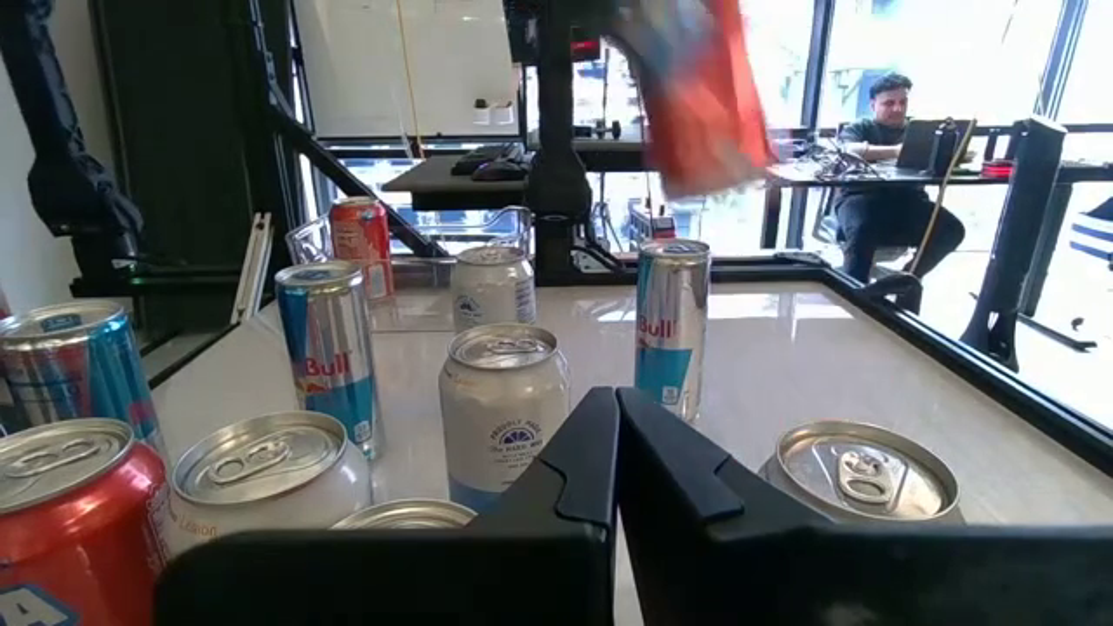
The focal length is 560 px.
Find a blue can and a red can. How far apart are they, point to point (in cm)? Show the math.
Blue can: at (319, 287), depth ≈ 32.7 cm
Red can: at (357, 216), depth ≈ 59.4 cm
Gap across the image ≈ 11.7 cm
Depth gap = 59.4 - 32.7 = 26.7 cm
Total distance = √(gap across the image² + depth gap²) = √(11.7² + 26.7²) = 29.2 cm
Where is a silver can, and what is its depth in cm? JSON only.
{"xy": [505, 374], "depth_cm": 25.7}
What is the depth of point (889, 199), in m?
2.277
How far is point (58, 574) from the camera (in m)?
0.187
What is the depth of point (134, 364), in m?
0.308
